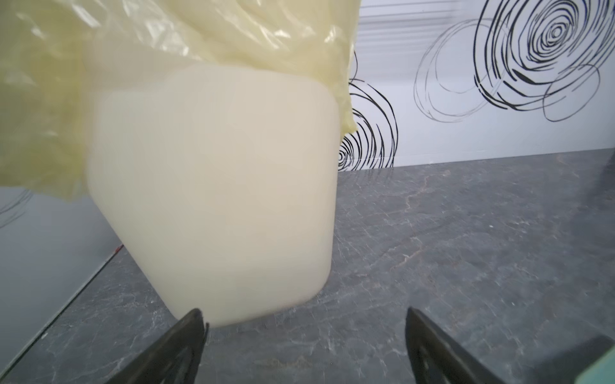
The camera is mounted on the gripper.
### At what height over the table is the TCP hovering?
approx. 12.3 centimetres

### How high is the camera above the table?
approx. 21.4 centimetres

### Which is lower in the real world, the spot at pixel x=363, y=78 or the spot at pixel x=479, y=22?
the spot at pixel x=363, y=78

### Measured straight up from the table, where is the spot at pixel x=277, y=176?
approx. 15.7 centimetres

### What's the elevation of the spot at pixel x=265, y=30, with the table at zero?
approx. 22.6 centimetres

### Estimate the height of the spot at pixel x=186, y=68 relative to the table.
approx. 21.5 centimetres

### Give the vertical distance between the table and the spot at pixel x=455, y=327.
approx. 0.0 centimetres

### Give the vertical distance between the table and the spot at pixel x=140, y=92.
approx. 20.7 centimetres

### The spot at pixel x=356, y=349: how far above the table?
approx. 0.0 centimetres

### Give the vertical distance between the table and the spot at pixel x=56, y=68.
approx. 21.8 centimetres

